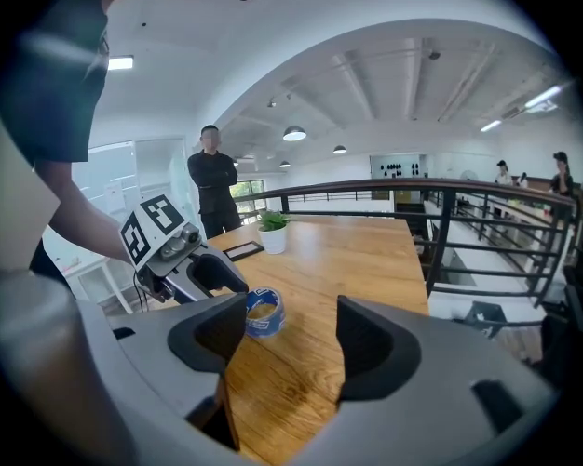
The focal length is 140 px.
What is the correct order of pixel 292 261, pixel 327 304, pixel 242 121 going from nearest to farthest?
pixel 327 304 → pixel 292 261 → pixel 242 121

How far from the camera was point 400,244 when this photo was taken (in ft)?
1.45

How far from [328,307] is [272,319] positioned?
0.389 ft

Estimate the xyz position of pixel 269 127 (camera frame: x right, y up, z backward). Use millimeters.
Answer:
(-725, 3484, -3966)

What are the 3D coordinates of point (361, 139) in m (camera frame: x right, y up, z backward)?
(2.672, 3.541, -4.389)

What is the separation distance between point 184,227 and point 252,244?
454mm

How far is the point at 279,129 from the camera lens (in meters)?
4.18

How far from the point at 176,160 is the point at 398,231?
148.97 inches

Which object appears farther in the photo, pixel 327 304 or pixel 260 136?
pixel 260 136

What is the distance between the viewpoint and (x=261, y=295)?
0.929ft

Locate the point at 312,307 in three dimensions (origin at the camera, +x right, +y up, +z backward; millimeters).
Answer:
(43, -154, -272)

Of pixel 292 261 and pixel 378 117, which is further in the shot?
pixel 378 117

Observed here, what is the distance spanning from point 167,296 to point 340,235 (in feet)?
1.98

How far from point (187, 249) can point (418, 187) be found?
1.06 meters

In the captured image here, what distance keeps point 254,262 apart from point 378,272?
1.261 ft

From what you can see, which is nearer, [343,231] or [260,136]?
[343,231]

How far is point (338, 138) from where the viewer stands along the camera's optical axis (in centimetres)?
476.2

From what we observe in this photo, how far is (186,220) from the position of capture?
0.18 m

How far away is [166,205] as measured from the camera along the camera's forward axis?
15.8cm

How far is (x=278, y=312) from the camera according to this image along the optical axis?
224mm

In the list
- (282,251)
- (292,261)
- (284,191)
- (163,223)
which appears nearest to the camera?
(163,223)

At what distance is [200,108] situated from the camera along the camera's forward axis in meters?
1.74

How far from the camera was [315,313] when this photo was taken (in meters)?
0.26
